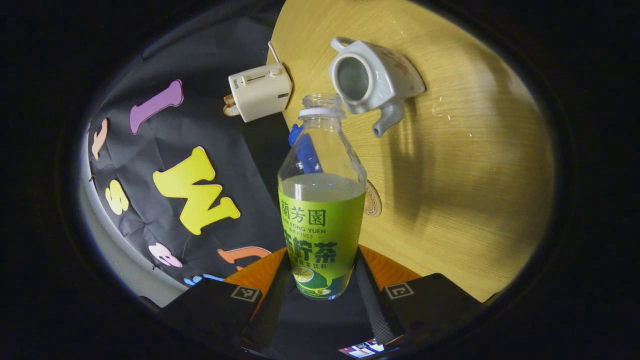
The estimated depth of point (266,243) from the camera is 0.630 metres.
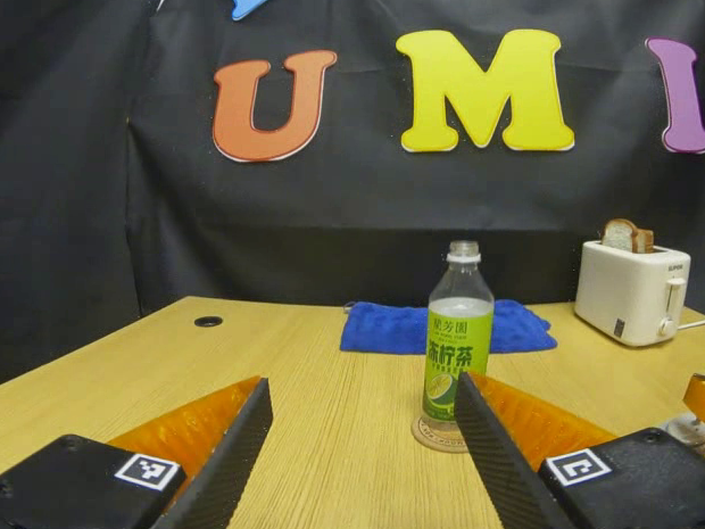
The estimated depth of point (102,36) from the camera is 0.599 metres.
